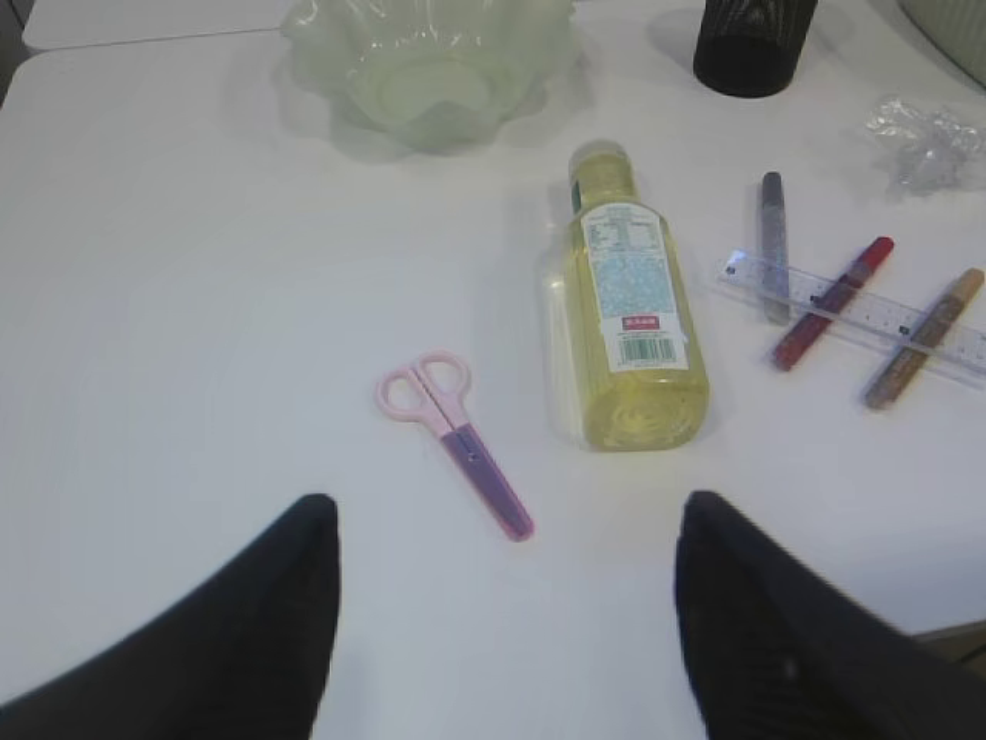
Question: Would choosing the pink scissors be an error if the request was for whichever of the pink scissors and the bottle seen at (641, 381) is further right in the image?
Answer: Yes.

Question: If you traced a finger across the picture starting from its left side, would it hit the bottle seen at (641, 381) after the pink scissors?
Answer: Yes.

